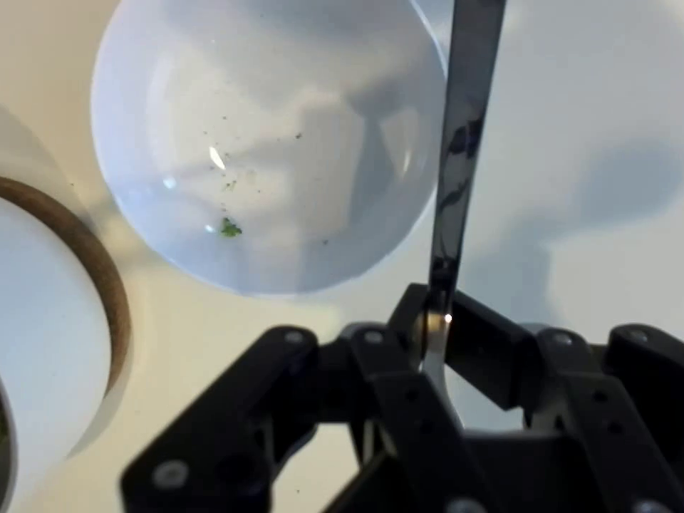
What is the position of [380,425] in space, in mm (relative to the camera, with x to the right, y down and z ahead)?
(7, 31, 95)

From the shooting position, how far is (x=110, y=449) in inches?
14.87

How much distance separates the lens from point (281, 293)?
0.278 meters

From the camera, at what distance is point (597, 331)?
0.329 metres

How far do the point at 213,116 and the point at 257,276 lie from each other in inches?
3.84

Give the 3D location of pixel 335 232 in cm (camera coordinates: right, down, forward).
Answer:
(-0.4, -1.4, 31.0)

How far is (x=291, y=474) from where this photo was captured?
0.335 feet

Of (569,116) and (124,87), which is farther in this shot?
(569,116)

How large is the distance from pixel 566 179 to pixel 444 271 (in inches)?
7.13

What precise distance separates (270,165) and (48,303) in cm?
14.0

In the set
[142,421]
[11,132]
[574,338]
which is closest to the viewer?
[574,338]

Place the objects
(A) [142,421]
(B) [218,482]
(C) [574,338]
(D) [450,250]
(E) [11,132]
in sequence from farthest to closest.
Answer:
(A) [142,421] > (E) [11,132] > (D) [450,250] > (C) [574,338] > (B) [218,482]

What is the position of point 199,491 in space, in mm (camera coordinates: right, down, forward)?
(-22, 37, 81)

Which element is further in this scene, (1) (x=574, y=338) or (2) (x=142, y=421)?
(2) (x=142, y=421)

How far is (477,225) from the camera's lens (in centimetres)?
31.6

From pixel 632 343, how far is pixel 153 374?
31.5cm

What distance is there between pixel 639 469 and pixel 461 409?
1.10 inches

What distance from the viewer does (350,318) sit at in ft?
1.107

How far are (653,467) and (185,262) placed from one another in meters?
0.239

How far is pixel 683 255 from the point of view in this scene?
0.313 m

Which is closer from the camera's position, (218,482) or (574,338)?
(218,482)

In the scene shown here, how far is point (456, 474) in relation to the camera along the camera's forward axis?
0.075 metres

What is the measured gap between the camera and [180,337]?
0.349 m
